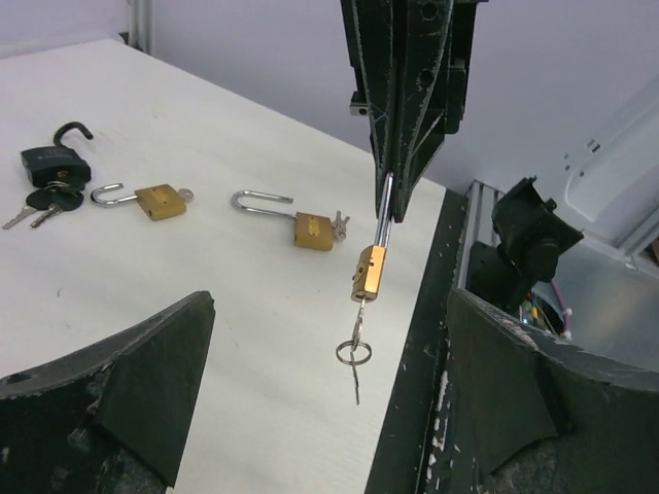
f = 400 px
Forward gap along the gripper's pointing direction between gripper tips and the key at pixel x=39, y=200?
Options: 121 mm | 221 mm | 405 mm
221 mm
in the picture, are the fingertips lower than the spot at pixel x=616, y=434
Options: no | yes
no
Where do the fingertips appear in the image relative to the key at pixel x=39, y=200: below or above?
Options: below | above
below
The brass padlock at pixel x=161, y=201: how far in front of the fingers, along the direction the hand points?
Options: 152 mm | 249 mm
249 mm
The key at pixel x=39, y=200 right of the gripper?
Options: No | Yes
No
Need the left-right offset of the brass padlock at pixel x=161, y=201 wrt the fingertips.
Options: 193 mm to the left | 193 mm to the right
193 mm to the left
